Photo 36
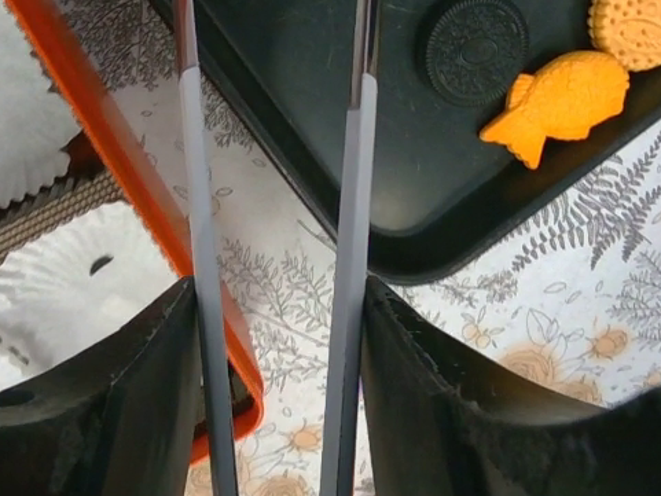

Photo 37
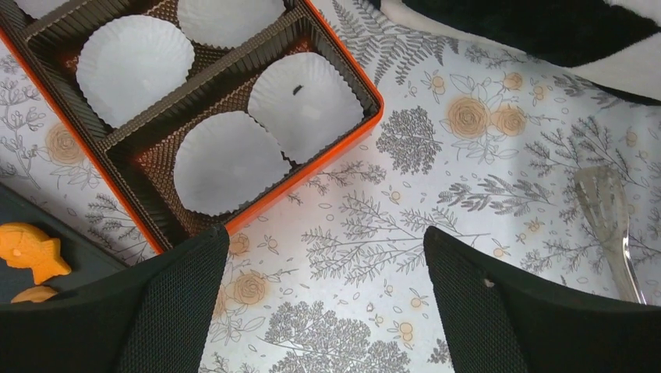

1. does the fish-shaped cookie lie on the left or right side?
left
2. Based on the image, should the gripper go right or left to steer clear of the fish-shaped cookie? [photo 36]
left
